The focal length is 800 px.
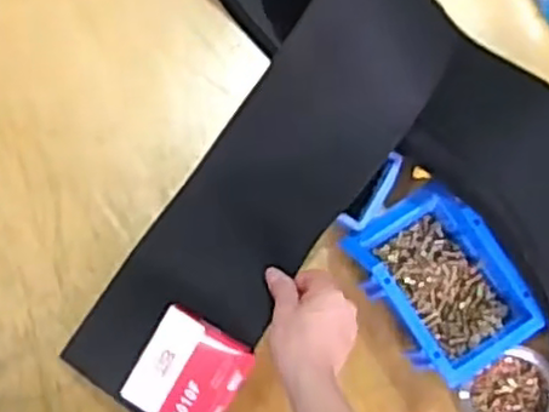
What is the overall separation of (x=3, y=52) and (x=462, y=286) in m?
0.553

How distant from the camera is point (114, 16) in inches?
35.30

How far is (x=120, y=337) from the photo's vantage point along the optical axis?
30.72 inches

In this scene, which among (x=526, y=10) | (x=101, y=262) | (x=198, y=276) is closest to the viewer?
(x=198, y=276)

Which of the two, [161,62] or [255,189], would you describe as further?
[161,62]

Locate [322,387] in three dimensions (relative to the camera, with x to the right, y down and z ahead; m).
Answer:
(0.040, 0.149, 0.653)

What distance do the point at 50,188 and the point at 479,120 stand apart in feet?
1.470

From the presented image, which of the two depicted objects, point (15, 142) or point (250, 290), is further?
point (15, 142)

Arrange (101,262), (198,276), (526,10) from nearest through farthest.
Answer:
(198,276) → (101,262) → (526,10)

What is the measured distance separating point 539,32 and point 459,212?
0.258 meters

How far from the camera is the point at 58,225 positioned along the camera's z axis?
85.2 centimetres

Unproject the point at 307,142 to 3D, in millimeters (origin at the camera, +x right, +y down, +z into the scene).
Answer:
(30, -59, 777)

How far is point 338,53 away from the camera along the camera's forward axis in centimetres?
78.2

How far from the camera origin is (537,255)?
2.704ft

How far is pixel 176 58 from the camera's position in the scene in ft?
2.952

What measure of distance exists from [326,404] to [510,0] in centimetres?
56.5

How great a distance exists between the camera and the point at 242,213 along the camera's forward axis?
30.37 inches

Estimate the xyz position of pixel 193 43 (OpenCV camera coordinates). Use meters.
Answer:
(-0.091, -0.179, 0.905)

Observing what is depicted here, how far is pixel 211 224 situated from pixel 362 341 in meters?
0.222

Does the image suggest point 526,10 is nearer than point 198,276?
No

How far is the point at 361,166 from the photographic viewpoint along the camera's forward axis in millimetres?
795

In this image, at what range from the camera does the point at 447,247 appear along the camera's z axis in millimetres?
875

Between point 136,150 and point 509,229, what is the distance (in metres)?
0.397
